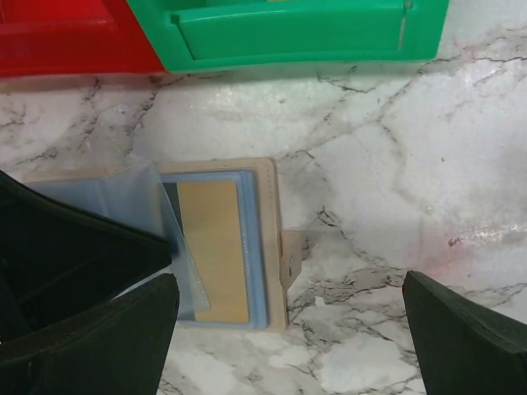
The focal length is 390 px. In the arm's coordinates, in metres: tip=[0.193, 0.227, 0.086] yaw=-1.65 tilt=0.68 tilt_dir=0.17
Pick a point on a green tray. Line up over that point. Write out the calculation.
Green tray: at (197, 32)
Where the gripper would land: (319, 239)
Error right in the picture ≈ -0.042 m
Error up in the picture ≈ 0.098 m
Picture right, in the arm's axes = (cos(yaw), sin(yaw)) = (cos(-1.65), sin(-1.65)) = (-0.079, -0.997)
Picture up, in the arm's axes = (-sin(yaw), cos(yaw)) = (0.997, -0.079)
Move = error right * picture right + error up * picture up = -0.042 * (-0.079, -0.997) + 0.098 * (0.997, -0.079) = (0.101, 0.034) m
New position = tip + move = (0.193, 0.227) + (0.101, 0.034) = (0.294, 0.261) m
Distance to move = sqrt(0.101^2 + 0.034^2) = 0.107 m
Lined up to begin with (within 0.02 m)? 0.107 >= 0.02, so no
